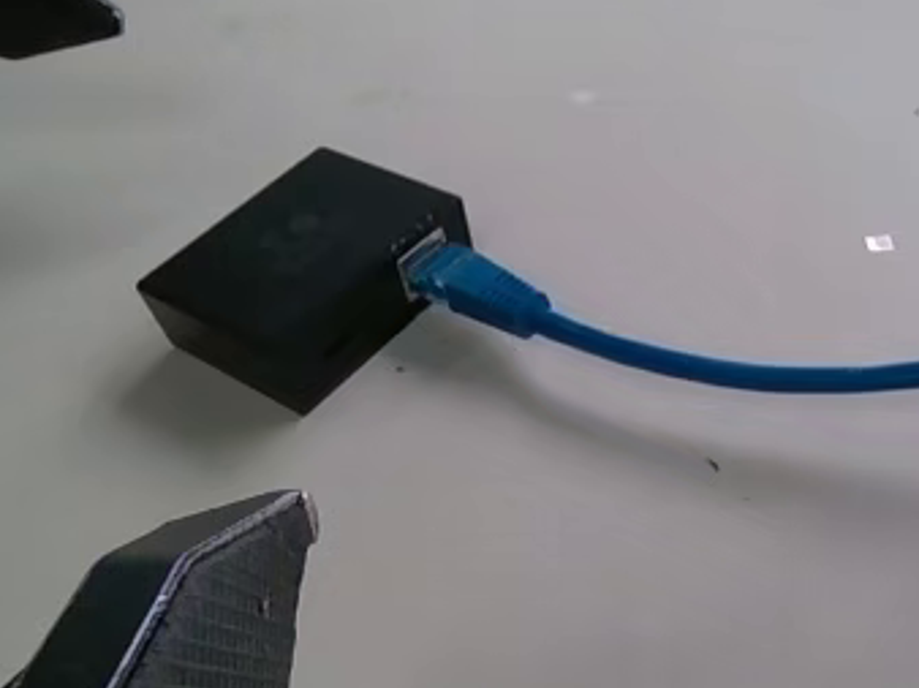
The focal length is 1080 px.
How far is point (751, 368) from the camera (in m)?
0.194
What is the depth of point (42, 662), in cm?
6.7
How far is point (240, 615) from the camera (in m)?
0.083
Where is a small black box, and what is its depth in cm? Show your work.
Location: (284, 295)
Edge pixels: (209, 361), (411, 180)
Size in pixels = sqrt((411 - 209)^2 + (361 - 180)^2) = 271 px
Physical size: about 5.7 cm
Distance = focal length * physical size / size in pixels = 1080 * 5.7 / 271 = 22.7 cm
